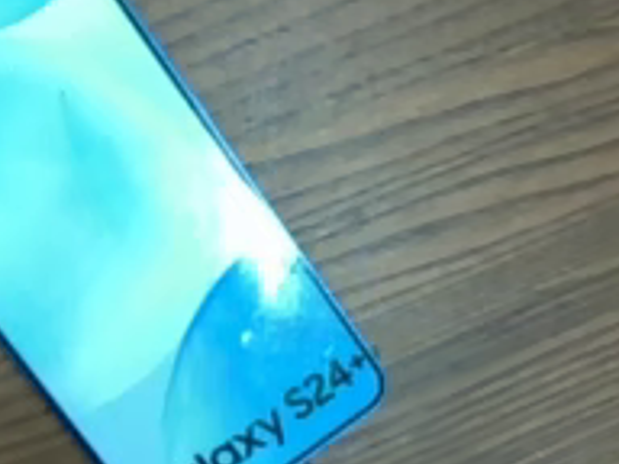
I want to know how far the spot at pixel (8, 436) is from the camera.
Roughly 0.299 meters from the viewpoint.
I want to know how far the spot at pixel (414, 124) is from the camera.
Roughly 0.315 meters from the viewpoint.
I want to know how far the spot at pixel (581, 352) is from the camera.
Roughly 0.315 meters from the viewpoint.
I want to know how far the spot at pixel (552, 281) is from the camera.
Roughly 0.316 meters from the viewpoint.
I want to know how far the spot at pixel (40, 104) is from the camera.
Roughly 0.298 meters from the viewpoint.
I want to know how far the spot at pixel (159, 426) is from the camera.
Roughly 0.296 meters from the viewpoint.
